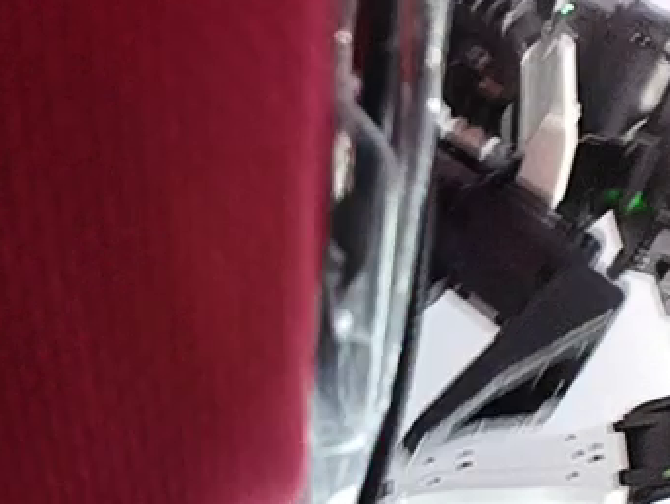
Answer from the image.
Q1. Need the closer of the spot at [575, 460] and the spot at [581, 43] to the camera.
A1. The spot at [581, 43]

Q2. Guess how far the spot at [602, 295] is from the lens. Use millimetres. A rough figure will do.
A2. 206 mm

Q3. Between the spot at [487, 182] and the spot at [667, 184], which is at greater depth?
A3. The spot at [667, 184]

